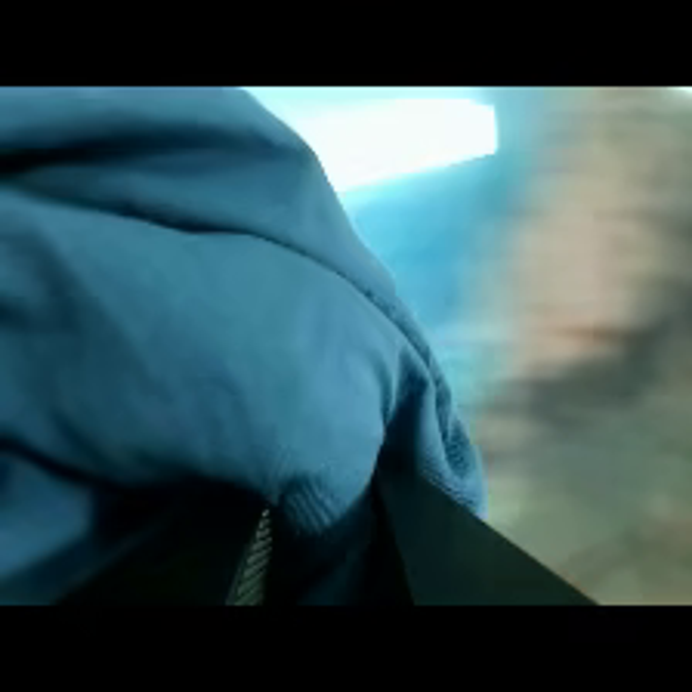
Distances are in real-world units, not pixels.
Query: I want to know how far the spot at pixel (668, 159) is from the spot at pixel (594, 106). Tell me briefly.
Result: Estimated: 0.049 metres.
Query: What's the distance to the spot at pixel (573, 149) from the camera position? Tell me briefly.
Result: Approximately 0.348 metres.
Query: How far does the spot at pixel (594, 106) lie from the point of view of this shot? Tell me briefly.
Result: 0.352 metres from the camera.
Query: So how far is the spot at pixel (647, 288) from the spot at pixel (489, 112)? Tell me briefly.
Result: They're about 0.119 metres apart.
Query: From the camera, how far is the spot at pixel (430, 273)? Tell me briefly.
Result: Around 0.327 metres.
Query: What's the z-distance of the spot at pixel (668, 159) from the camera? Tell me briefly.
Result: Depth: 0.366 metres.
